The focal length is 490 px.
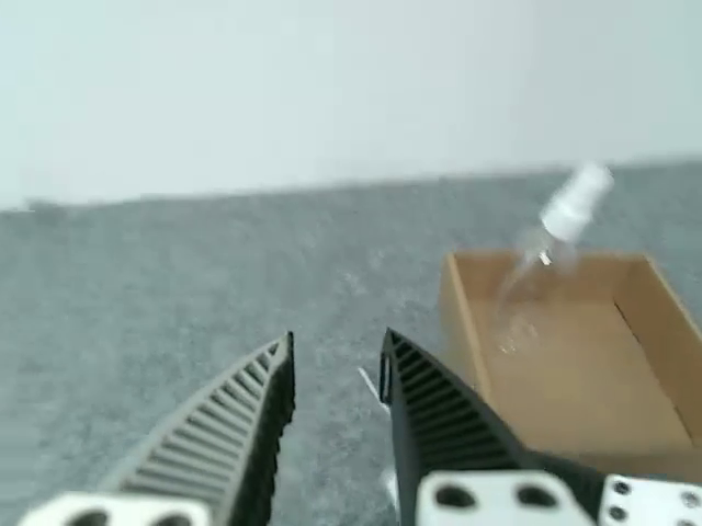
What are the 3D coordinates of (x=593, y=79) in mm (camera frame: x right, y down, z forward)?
(275, -213, 563)

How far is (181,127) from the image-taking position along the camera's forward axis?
21.51 inches

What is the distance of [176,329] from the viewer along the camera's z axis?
0.414 meters

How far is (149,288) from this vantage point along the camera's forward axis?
1.458ft

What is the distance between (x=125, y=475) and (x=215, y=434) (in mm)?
16

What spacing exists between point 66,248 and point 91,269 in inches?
1.85

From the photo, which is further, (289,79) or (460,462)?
(289,79)

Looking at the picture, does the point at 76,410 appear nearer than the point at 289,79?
Yes

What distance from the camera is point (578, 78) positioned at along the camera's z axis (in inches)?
22.07

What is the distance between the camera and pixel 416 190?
1.853ft

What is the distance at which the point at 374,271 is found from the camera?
462 mm

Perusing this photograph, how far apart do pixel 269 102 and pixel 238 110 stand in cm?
3.5

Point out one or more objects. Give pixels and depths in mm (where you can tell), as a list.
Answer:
- capped bottle (543, 258)
- box (570, 362): 403 mm

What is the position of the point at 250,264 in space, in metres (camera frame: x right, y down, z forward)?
(-0.094, -0.003, 0.464)

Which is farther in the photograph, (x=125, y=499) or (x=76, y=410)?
(x=76, y=410)

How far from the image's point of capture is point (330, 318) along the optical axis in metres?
0.422

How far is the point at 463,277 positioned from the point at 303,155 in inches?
10.16

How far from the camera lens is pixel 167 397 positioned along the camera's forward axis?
1.222ft
